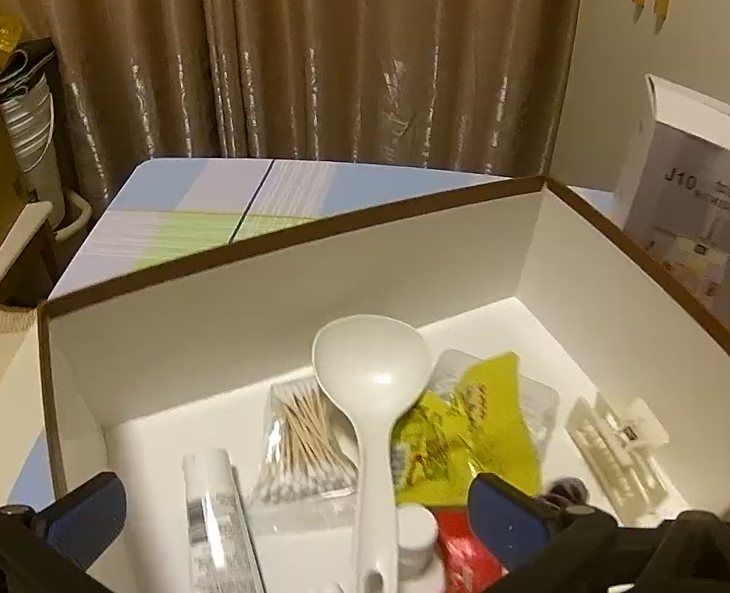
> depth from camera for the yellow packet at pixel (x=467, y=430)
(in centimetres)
28
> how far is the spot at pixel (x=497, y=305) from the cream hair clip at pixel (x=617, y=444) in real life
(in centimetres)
16
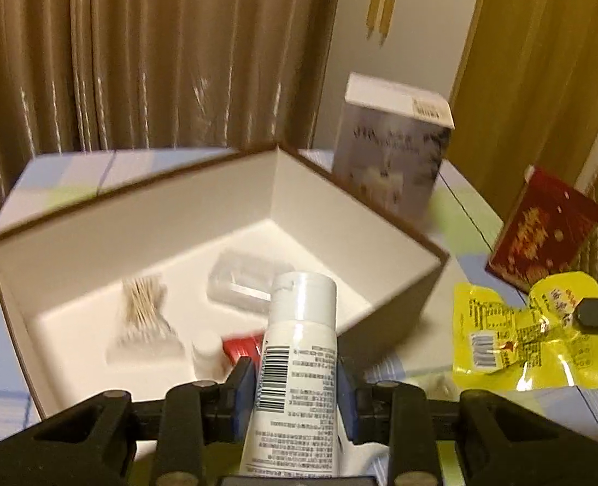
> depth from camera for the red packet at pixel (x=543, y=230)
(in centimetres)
46
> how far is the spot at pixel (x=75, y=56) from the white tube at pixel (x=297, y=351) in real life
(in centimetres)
138
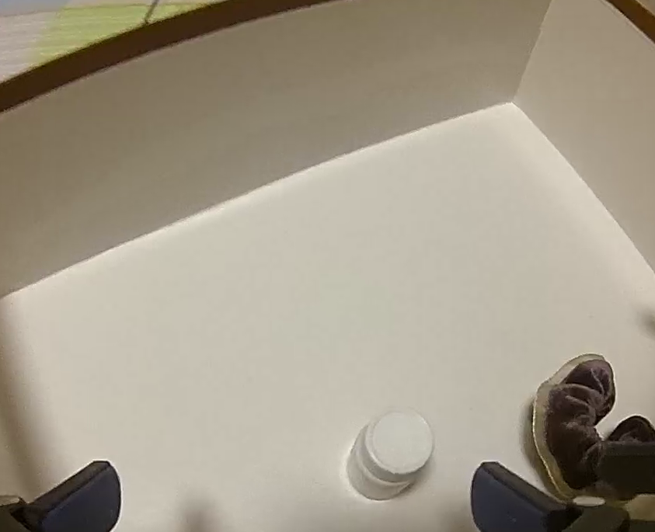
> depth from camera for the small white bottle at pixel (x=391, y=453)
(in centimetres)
19
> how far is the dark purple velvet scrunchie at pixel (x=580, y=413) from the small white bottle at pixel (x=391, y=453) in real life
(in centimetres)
8
